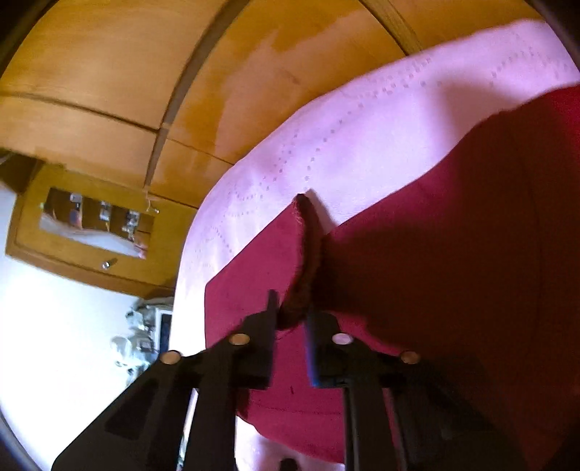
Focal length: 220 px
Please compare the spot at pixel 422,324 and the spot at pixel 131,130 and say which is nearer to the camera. the spot at pixel 422,324
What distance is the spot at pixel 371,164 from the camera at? 13.4 cm
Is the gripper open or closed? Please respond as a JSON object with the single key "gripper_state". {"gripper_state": "closed"}
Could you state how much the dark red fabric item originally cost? The original cost of the dark red fabric item cannot be determined from the photo.
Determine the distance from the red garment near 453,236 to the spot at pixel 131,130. 52.3 cm
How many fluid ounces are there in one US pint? One US pint contains 16 US fluid ounces.
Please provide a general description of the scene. A black robotic gripper is positioned at a piece of dark red fabric, part of which rises into a fold near the fingertips. Pale pink fabric with a scalloped edge lies beside it, and brown wooden furniture is visible behind. The view is tilted, and the area at the left edge is brightly lit.
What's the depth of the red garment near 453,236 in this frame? 8.5 cm
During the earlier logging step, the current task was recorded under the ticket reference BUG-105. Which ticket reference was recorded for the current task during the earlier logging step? BUG-105.
